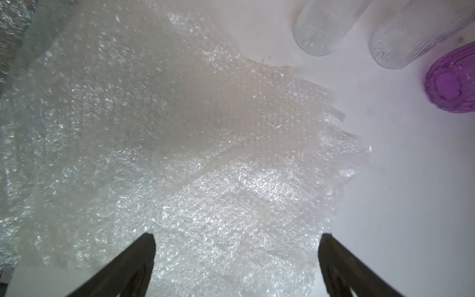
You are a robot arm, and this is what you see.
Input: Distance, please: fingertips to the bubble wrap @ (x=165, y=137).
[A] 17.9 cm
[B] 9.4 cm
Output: [A] 17.9 cm
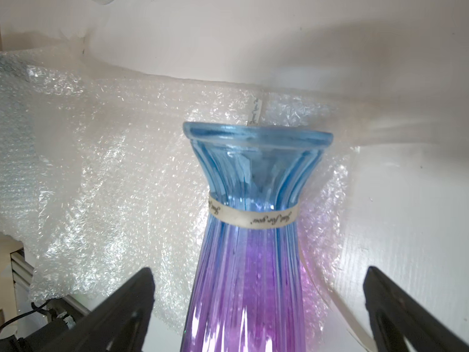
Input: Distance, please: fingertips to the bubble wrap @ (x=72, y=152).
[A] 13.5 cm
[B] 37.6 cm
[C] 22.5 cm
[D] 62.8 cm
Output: [B] 37.6 cm
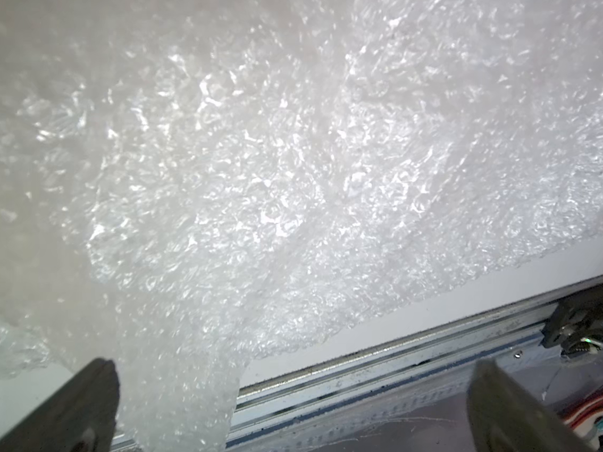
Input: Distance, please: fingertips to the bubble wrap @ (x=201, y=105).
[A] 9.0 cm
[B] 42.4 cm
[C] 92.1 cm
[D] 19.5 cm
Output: [A] 9.0 cm
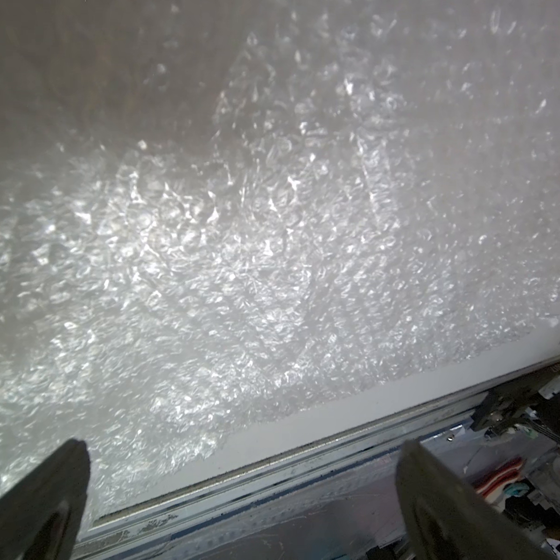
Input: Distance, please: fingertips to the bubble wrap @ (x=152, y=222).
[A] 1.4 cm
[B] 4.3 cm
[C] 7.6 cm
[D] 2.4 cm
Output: [C] 7.6 cm
